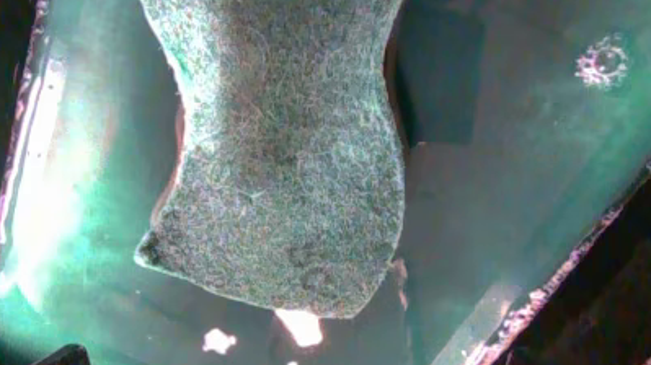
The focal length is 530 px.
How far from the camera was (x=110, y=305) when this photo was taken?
189mm

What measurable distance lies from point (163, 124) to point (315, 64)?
6.3cm

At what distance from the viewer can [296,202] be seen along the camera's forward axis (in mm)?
129

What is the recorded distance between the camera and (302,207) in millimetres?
130

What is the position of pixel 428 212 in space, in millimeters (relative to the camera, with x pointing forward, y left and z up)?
(164, -31, -9)

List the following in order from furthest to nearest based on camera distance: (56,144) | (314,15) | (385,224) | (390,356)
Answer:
(390,356), (56,144), (385,224), (314,15)

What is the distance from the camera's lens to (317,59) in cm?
11.5

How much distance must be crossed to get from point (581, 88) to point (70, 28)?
0.142 metres

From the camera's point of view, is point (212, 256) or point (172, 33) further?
point (212, 256)

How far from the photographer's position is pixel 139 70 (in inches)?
5.92

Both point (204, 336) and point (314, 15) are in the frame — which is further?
point (204, 336)

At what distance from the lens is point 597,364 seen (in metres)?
0.149

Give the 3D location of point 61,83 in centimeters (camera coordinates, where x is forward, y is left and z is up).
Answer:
(15.3, 7.9, 2.9)

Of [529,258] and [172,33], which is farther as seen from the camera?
[529,258]

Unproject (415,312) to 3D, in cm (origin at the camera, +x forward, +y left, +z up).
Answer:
(17.9, -3.0, -4.4)

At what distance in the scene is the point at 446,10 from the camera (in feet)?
0.455

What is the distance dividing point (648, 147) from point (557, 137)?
2.5 cm

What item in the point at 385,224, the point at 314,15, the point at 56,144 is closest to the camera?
the point at 314,15

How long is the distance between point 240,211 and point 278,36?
0.142 ft

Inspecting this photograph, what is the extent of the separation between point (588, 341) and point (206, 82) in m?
0.128

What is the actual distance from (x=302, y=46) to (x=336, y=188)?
34 mm

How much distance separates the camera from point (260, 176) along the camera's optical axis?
12.6cm

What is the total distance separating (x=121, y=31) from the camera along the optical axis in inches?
5.74
